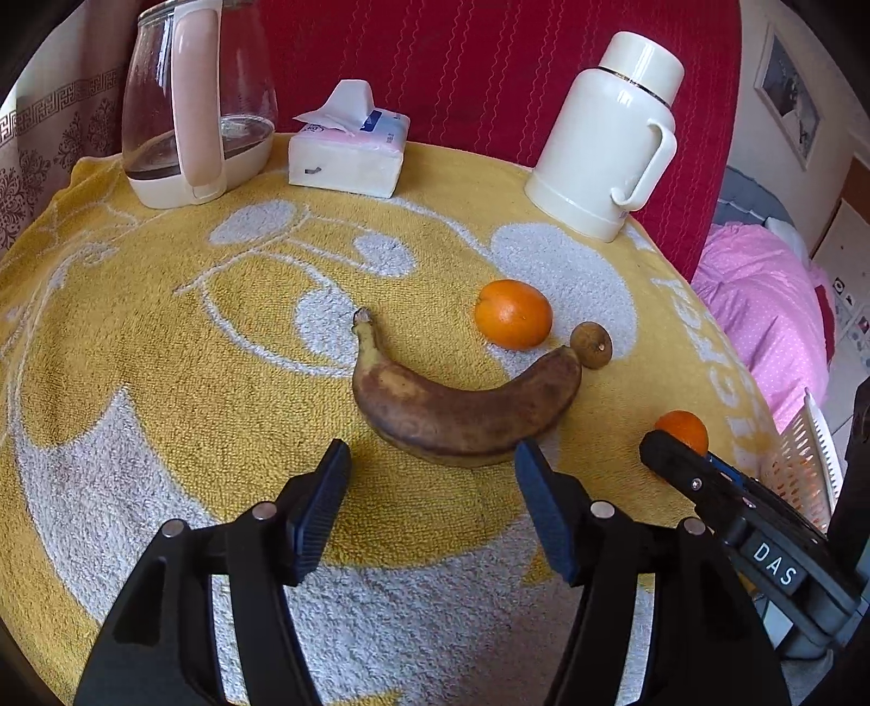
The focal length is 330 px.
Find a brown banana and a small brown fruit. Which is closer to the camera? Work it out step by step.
Brown banana: at (442, 425), depth ≈ 11.9 cm
Small brown fruit: at (590, 339), depth ≈ 17.7 cm
Comparison: 11.9 < 17.7
Closer to the camera: brown banana
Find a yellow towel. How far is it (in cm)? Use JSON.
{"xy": [176, 354], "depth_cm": 12.5}
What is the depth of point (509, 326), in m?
0.162
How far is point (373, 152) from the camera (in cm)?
21.9
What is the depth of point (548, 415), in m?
0.132
